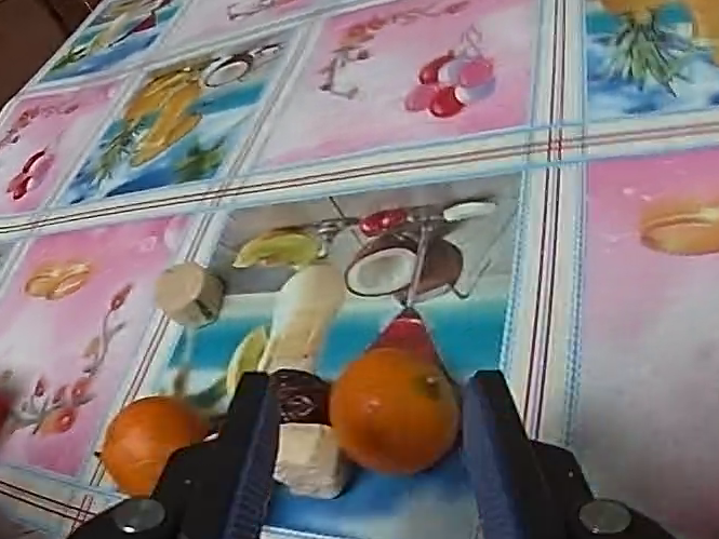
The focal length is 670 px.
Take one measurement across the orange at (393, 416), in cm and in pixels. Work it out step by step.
True size ≈ 3.1 cm
Edge pixels: (393, 347), (393, 473)
Apparent size = 473 - 347 = 126 px
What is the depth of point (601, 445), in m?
0.149
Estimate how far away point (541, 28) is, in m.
0.276
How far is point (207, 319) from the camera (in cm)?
23.4
